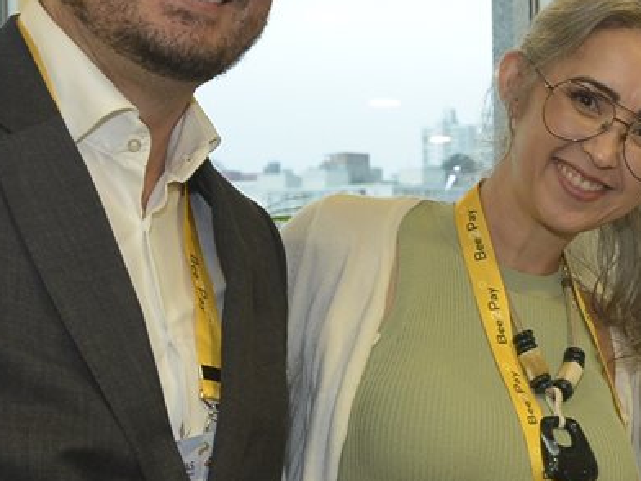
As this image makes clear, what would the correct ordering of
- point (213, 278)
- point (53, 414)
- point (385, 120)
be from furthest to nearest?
point (385, 120) → point (213, 278) → point (53, 414)

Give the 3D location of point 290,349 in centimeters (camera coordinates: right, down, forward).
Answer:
(-4, 16, 215)

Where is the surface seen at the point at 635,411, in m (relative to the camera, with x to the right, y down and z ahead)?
(0.51, 0.28, 2.33)

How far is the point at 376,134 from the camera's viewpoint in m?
4.45

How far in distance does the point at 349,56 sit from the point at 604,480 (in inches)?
99.9

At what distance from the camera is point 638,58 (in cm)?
212

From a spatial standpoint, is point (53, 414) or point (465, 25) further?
point (465, 25)

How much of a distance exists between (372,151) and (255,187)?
39cm

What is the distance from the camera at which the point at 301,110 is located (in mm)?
4359

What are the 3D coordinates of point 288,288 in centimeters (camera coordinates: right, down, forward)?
(-4, 7, 215)

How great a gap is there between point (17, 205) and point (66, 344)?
0.50 feet

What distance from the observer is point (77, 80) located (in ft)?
5.49

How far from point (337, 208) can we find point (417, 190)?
2246mm

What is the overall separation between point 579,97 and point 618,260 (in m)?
0.35

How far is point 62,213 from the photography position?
1560 mm

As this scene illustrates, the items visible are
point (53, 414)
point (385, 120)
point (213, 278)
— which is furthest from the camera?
point (385, 120)

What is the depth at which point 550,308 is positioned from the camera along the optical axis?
86.6 inches

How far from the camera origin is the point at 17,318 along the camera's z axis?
1505 mm

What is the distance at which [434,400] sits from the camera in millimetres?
2011

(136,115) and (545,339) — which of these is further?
(545,339)

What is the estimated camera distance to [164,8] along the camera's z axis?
1669mm

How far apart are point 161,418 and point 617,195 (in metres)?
0.85

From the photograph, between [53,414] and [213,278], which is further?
[213,278]
